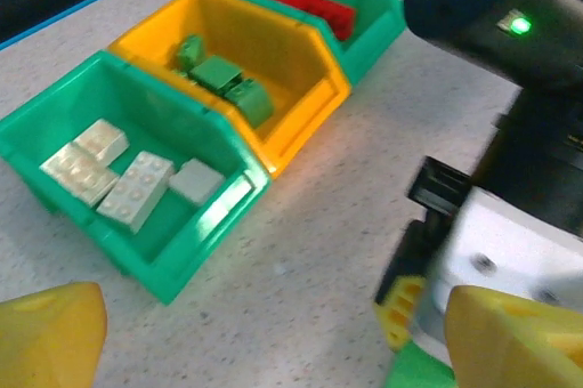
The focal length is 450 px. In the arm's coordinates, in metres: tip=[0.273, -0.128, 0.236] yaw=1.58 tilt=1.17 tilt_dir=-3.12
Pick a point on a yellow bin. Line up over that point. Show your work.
Yellow bin: pixel (278, 50)
Where the gripper would land: below the picture
Error right in the picture ≈ -0.003 m
Error up in the picture ≈ 0.302 m
Picture right, in the arm's axes = (cos(yaw), sin(yaw)) = (cos(1.58), sin(1.58)) = (-0.009, 1.000)
Picture up, in the arm's axes = (-sin(yaw), cos(yaw)) = (-1.000, -0.009)
Move = error right × picture right + error up × picture up = -0.003 × (-0.009, 1.000) + 0.302 × (-1.000, -0.009) = (-0.302, -0.006) m
Target = tip + move = (0.273, -0.128) + (-0.302, -0.006) = (-0.029, -0.134) m
Length of the move = √((-0.302)² + (-0.006)²) = 0.302 m
Lined up before moving (within 0.02 m)? 0.302 ≥ 0.02, so no
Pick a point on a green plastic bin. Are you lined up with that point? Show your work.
Green plastic bin: pixel (161, 121)
Where the gripper would land: below the picture
Error right in the picture ≈ -0.104 m
Error up in the picture ≈ 0.226 m
Picture right, in the arm's axes = (cos(yaw), sin(yaw)) = (cos(1.58), sin(1.58)) = (-0.009, 1.000)
Picture up, in the arm's axes = (-sin(yaw), cos(yaw)) = (-1.000, -0.009)
Move = error right × picture right + error up × picture up = -0.104 × (-0.009, 1.000) + 0.226 × (-1.000, -0.009) = (-0.225, -0.106) m
Target = tip + move = (0.273, -0.128) + (-0.225, -0.106) = (0.048, -0.234) m
Length of the move = √((-0.225)² + (-0.106)²) = 0.249 m
Lined up (within 0.02 m)? 0.249 ≥ 0.02, so no
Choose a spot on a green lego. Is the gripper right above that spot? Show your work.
Green lego: pixel (250, 96)
Where the gripper would land: below the picture
Error right in the picture ≈ -0.030 m
Error up in the picture ≈ 0.259 m
Picture right, in the arm's axes = (cos(yaw), sin(yaw)) = (cos(1.58), sin(1.58)) = (-0.009, 1.000)
Picture up, in the arm's axes = (-sin(yaw), cos(yaw)) = (-1.000, -0.009)
Move = error right × picture right + error up × picture up = -0.030 × (-0.009, 1.000) + 0.259 × (-1.000, -0.009) = (-0.259, -0.032) m
Target = tip + move = (0.273, -0.128) + (-0.259, -0.032) = (0.014, -0.160) m
Length of the move = √((-0.259)² + (-0.032)²) = 0.261 m
Lined up (within 0.02 m)? 0.261 ≥ 0.02, so no
